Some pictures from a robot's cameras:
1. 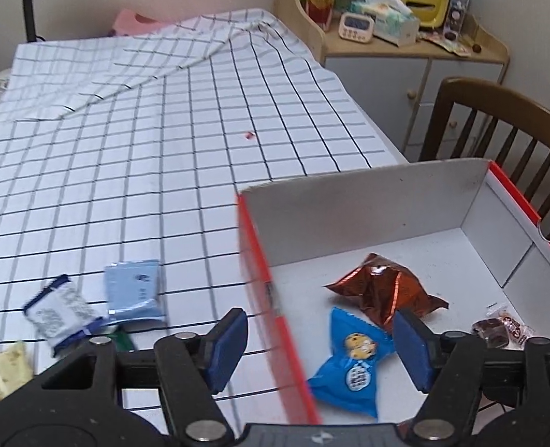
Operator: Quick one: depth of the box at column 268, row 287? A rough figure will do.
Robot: 10 inches
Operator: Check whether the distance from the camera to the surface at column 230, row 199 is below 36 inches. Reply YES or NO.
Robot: YES
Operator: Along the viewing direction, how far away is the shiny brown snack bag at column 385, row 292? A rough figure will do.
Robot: 13 inches
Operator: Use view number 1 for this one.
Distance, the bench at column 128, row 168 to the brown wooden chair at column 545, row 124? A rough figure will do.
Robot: 33 inches
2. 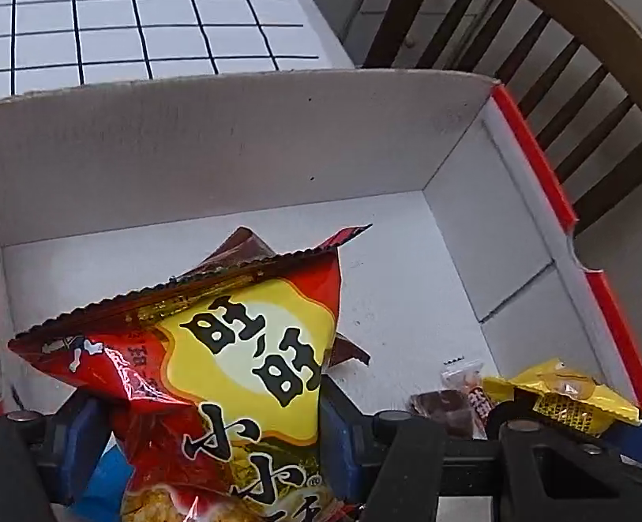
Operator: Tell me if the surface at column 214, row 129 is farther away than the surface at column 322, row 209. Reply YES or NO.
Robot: NO
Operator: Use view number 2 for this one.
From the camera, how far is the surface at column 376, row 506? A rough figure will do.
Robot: 3 inches
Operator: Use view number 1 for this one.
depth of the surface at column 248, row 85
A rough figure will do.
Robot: 27 inches
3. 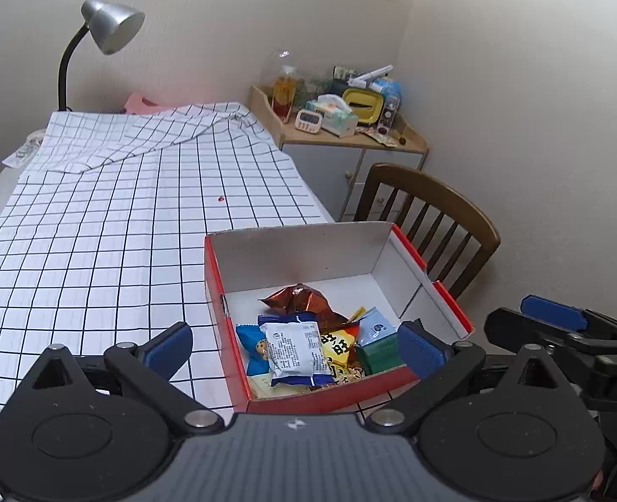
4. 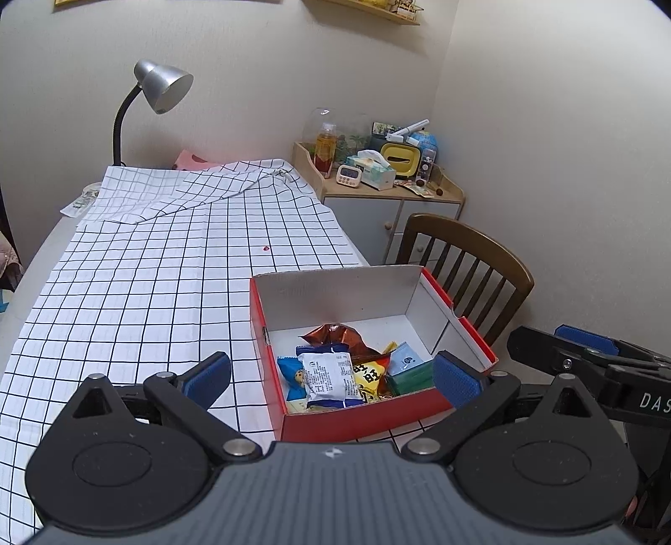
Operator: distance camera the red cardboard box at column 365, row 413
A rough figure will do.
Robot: 12 inches
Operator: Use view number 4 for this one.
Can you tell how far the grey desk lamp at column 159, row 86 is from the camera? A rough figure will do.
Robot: 24 inches
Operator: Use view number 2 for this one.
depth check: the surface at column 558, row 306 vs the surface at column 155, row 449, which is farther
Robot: the surface at column 558, row 306
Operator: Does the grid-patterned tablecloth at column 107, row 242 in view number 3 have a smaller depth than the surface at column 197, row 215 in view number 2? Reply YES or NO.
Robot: NO
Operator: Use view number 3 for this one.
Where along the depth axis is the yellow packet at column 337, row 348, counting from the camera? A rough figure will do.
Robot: 13 inches
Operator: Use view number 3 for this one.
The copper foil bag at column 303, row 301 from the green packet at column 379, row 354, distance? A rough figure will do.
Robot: 5 inches
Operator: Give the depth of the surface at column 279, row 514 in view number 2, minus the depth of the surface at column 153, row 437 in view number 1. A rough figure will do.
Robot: 3 inches
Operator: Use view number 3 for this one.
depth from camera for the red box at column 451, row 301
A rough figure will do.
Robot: 15 inches
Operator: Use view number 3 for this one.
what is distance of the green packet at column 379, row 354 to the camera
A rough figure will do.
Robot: 14 inches
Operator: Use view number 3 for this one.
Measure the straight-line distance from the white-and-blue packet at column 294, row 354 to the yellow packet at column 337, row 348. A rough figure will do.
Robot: 2 inches
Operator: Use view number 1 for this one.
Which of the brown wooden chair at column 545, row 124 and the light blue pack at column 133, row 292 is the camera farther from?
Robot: the brown wooden chair
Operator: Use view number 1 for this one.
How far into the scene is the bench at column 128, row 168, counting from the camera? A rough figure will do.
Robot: 20 inches
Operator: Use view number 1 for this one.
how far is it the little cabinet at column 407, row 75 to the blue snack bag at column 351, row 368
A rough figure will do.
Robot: 31 inches
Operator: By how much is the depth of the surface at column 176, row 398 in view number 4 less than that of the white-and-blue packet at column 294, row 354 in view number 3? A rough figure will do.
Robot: 9 inches
